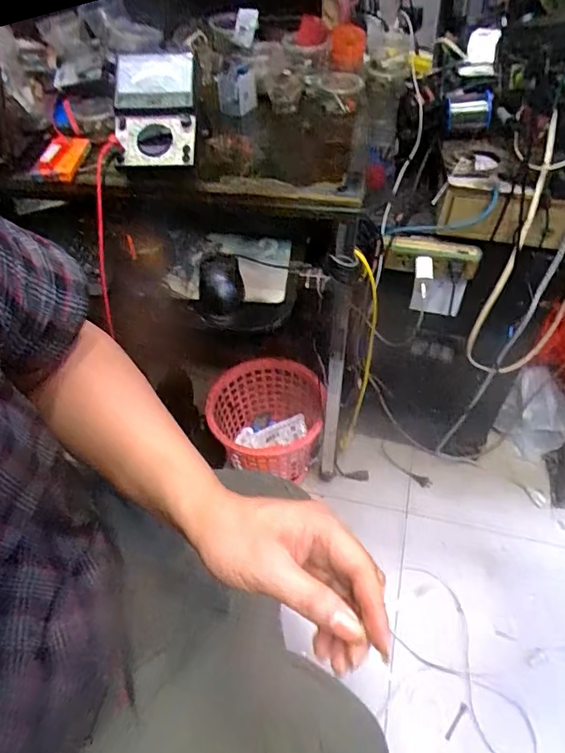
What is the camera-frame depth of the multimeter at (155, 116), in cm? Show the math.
Opposite edges: (155, 52), (155, 167)
Actual size parallel to the image plane ≈ 14.9 cm
Size in pixels = 167 - 52 = 115 px
Focal length ≈ 520 px
Depth = focal length * actual size / size in pixels = 520 * 14.9 / 115 = 67.4 cm
